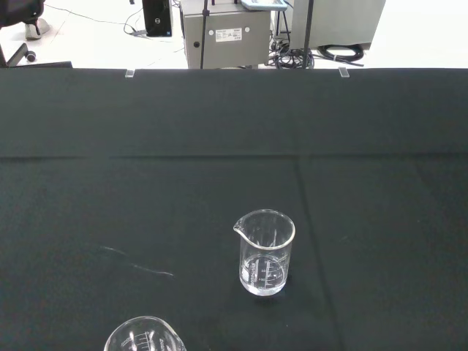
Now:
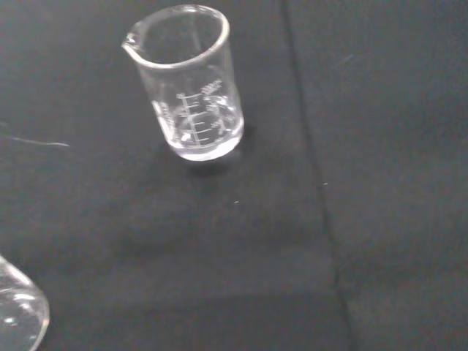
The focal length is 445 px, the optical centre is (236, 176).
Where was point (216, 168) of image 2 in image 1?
[272, 301]
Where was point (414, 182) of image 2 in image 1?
[386, 323]
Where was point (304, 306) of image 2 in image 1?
out of view
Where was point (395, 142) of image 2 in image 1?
[375, 297]
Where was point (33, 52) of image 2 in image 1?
[137, 201]
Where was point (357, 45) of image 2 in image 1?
[350, 230]
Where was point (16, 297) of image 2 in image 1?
out of view
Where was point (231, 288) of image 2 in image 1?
out of view
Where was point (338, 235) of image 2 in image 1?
out of view
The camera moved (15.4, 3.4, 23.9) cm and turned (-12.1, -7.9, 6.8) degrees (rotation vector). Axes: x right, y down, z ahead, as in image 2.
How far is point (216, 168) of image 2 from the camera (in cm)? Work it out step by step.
Same point in image 1: (272, 301)
Lens distortion: small
Corrected for the turn = (272, 301) rotated by (12.1, 7.9, -6.8) degrees = (342, 197)
Shift in x = 342 − 216 = 126 px
Pixels from centre = 342 − 236 = 106 px
Depth = (focal length × move right − pixels from centre × move ahead) / shift = (445 × 15.4 − 106 × 23.9) / 126 = (6853 − 2533.4) / 126 = 4319.6 / 126 = 34.3 cm
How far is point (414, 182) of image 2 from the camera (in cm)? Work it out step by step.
Same point in image 1: (386, 323)
Lens distortion: small
Corrected for the turn = (386, 323) rotated by (12.1, 7.9, -6.8) degrees = (461, 207)
Shift in x = 461 − 414 = 47 px
Pixels from centre = 461 − 236 = 225 px
Depth = (focal length × move right − pixels from centre × move ahead) / shift = (445 × 15.4 − 225 × 23.9) / 47 = (6853 − 5377.5) / 47 = 1475.5 / 47 = 31.4 cm
